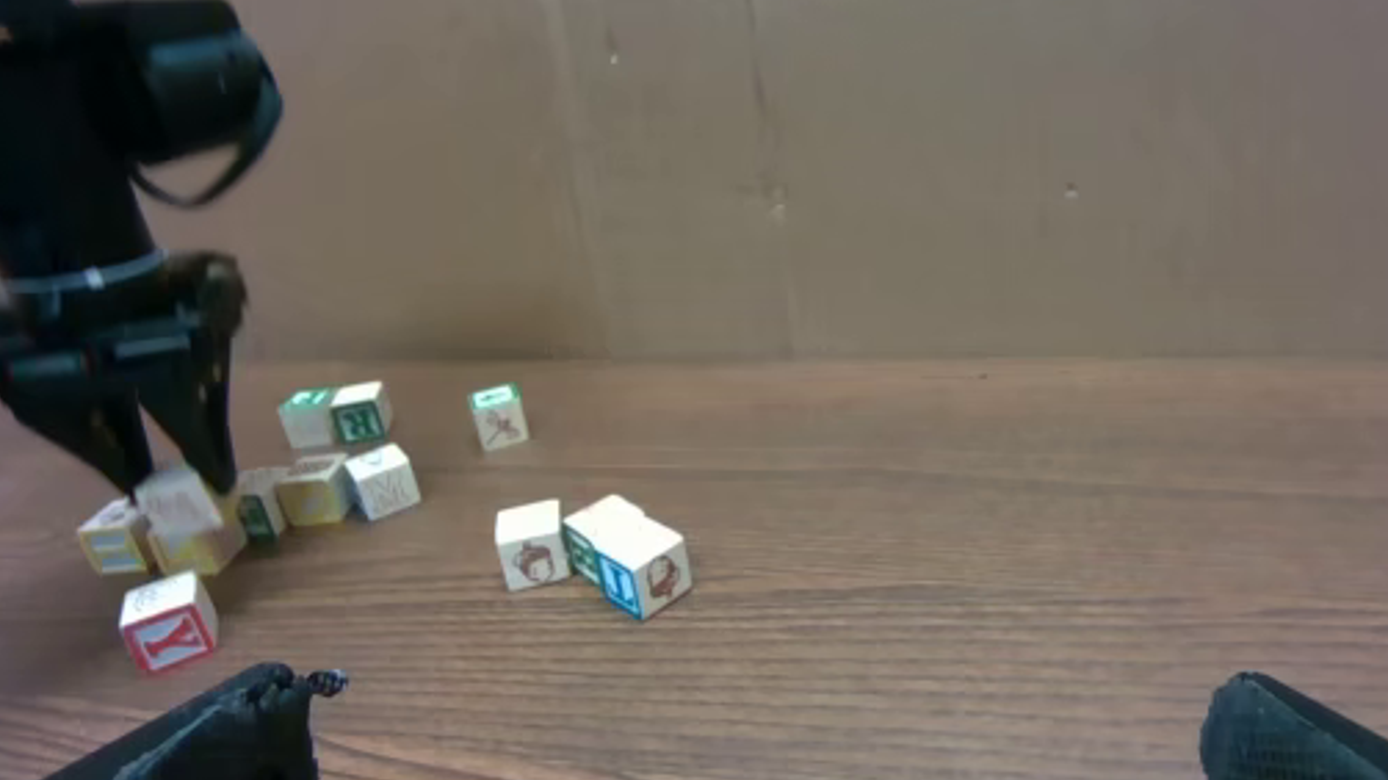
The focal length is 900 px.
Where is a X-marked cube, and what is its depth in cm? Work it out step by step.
Location: (526, 526)
Endpoints: (523, 508), (541, 583)
Apparent span = √((541 - 523)² + (583 - 508)²) = 77 px
Physical span ≈ 3.7 cm
Depth = focal length × physical span / apparent span = 900 × 3.7 / 77 = 43.2 cm
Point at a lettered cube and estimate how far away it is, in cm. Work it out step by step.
Location: (114, 532)
Endpoints: (110, 502), (117, 574)
Apparent span = √((117 - 110)² + (574 - 502)²) = 72 px
Physical span ≈ 4.0 cm
Depth = focal length × physical span / apparent span = 900 × 4.0 / 72 = 50.0 cm
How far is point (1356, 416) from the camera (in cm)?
49.7
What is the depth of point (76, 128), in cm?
36.3
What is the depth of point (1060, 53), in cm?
53.1
